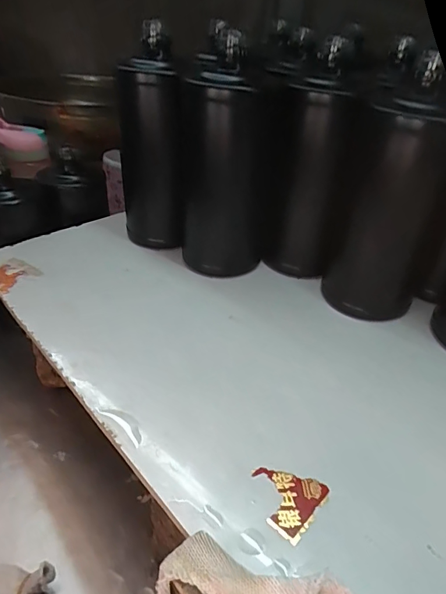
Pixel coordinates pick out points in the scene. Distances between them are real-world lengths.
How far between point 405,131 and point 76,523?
0.382 meters

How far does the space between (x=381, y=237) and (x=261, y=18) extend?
22.24 inches

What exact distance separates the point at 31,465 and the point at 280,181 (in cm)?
34.0

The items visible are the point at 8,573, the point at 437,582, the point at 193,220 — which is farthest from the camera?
the point at 193,220

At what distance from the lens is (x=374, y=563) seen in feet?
0.710

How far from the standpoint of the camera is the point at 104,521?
340mm

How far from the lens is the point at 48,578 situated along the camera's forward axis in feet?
0.961

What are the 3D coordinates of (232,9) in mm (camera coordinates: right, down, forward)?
(16, -471, 701)

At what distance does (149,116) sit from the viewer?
1.302 ft

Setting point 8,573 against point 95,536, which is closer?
point 8,573

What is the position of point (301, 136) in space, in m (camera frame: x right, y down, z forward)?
(0.068, -0.138, 0.368)

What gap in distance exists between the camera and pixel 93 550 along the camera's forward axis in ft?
1.054

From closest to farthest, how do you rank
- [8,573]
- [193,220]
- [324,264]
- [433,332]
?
[8,573]
[433,332]
[324,264]
[193,220]

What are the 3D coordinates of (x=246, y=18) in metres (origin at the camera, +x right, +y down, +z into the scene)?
(0.040, -0.471, 0.724)

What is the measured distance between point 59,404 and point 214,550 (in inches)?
11.10

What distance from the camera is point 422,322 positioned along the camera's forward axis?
37.1cm

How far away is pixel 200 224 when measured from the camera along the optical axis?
43.7cm

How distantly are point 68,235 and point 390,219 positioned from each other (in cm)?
32.2

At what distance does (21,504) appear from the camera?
34.6 cm

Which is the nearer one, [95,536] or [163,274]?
[95,536]

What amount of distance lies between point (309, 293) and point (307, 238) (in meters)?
0.058

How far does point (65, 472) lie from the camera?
0.373 m

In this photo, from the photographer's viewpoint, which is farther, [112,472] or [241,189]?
[241,189]
